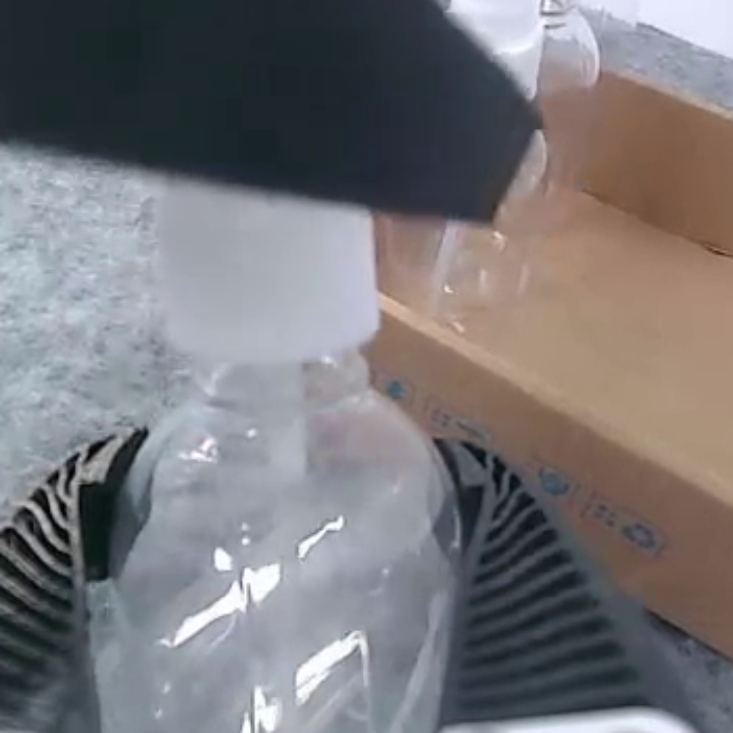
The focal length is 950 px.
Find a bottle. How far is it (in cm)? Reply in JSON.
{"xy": [274, 612], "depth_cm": 10.6}
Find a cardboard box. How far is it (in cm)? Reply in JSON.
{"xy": [700, 379], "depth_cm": 29.1}
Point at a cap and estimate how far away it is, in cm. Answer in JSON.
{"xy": [264, 274], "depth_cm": 10.1}
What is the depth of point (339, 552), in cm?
10.7
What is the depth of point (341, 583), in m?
0.107
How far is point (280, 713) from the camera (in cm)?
10.5
